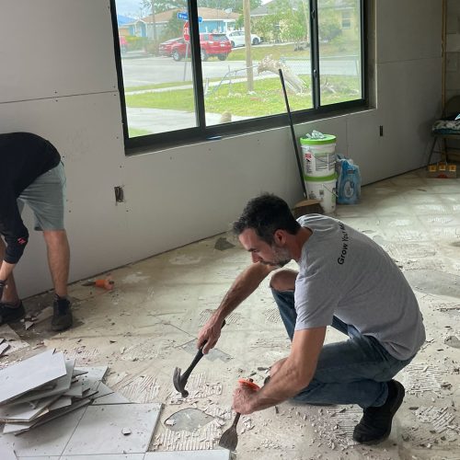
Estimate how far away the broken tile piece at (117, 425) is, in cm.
222.7
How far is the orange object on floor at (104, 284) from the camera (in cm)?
358.4
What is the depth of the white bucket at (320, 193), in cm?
489.1
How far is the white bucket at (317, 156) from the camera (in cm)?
480.9
